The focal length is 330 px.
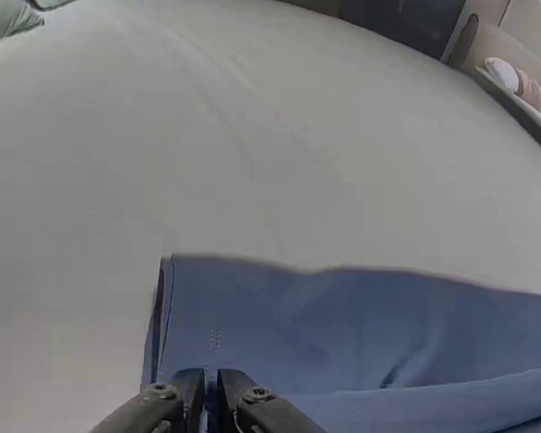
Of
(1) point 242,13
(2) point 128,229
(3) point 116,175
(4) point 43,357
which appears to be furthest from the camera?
(1) point 242,13

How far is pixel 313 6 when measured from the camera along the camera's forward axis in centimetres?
160.1

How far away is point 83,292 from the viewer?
0.15 m

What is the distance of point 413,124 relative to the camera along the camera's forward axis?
1.501 ft

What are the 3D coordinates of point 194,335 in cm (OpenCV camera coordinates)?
(-3.5, 5.7, 14.5)

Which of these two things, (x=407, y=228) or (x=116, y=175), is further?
(x=407, y=228)

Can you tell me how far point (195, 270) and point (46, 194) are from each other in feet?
0.38

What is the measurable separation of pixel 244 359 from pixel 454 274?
0.19m

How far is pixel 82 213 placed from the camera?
181 mm

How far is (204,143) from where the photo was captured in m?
0.27

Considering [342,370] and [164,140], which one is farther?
[164,140]

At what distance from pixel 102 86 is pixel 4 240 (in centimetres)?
21.6

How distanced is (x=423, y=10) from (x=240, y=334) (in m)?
3.21

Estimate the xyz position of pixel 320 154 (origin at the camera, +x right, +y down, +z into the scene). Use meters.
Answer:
(0.047, -0.058, 0.303)

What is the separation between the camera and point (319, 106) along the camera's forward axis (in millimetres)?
388

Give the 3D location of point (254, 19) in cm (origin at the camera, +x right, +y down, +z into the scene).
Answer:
(-2.2, -48.1, 70.6)

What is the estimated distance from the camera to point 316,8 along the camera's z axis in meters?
1.61

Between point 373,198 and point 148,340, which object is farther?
point 373,198

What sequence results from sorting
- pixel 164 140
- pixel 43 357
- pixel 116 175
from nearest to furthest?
pixel 43 357 → pixel 116 175 → pixel 164 140

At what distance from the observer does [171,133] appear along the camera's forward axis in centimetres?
26.4

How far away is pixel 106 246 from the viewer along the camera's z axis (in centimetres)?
17.0

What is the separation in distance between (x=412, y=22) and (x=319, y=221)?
10.084 ft

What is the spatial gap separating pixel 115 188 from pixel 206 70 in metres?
0.25
